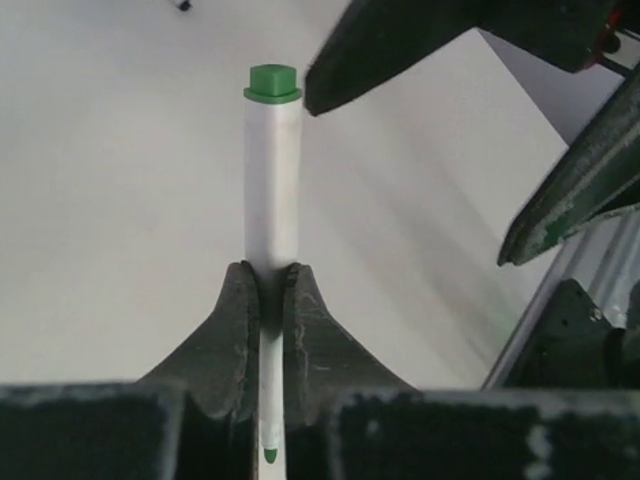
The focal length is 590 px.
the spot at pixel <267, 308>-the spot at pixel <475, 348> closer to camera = spot at pixel <267, 308>
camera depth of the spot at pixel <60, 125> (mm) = 323
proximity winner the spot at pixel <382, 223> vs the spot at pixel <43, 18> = spot at pixel <43, 18>
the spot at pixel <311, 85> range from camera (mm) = 154
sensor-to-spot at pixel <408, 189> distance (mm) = 466
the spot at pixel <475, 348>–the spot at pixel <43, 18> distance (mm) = 370
